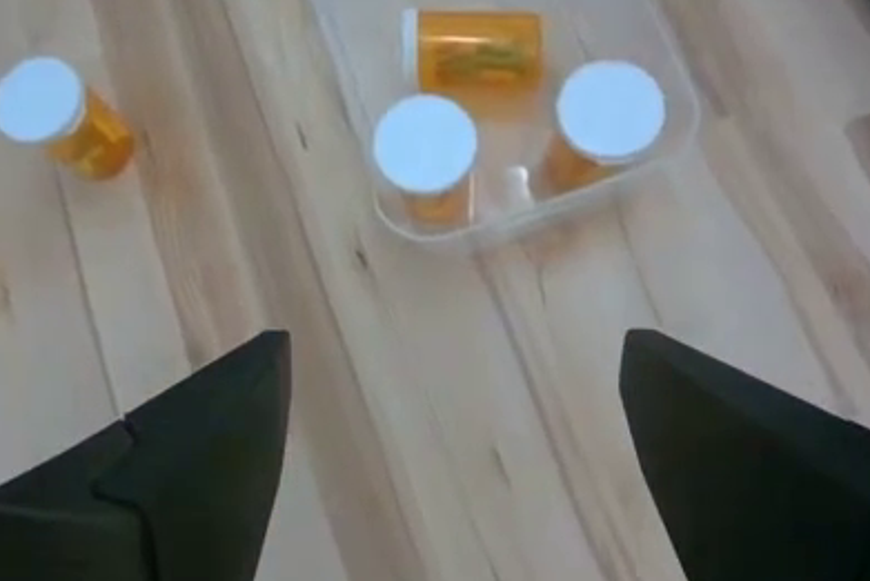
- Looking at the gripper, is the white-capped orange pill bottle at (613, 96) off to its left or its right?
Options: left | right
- right
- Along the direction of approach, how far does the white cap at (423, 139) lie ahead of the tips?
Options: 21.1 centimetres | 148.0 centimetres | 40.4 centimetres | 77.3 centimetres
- 21.1 centimetres
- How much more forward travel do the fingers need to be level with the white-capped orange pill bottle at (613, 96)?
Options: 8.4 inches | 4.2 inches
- 8.4 inches
